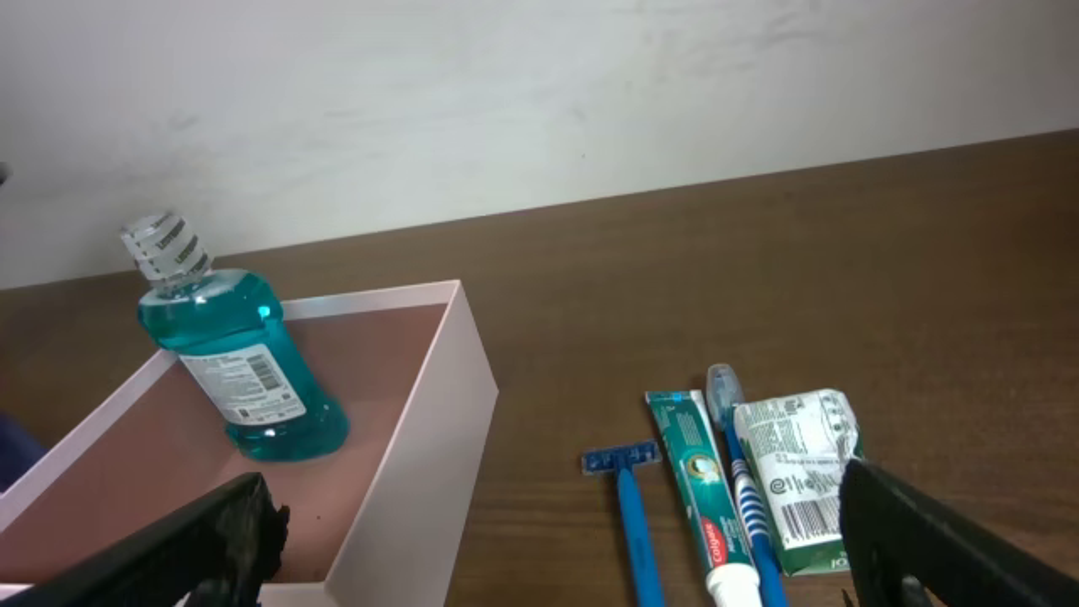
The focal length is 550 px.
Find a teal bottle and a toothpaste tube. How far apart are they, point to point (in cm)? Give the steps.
Teal bottle: at (211, 314), depth ~ 29.2 cm
Toothpaste tube: at (680, 413), depth ~ 31.0 cm
Offset across the image ~ 26.3 cm
Depth offset = 31.0 - 29.2 = 1.8 cm
Straight-line distance = sqrt(offset across the image**2 + depth offset**2) = sqrt(26.3**2 + 1.8**2) = 26.4 cm
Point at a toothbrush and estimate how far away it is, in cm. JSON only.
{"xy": [725, 388], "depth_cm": 30.7}
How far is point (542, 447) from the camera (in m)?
0.329
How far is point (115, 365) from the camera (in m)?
0.540
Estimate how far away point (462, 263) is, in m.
0.560
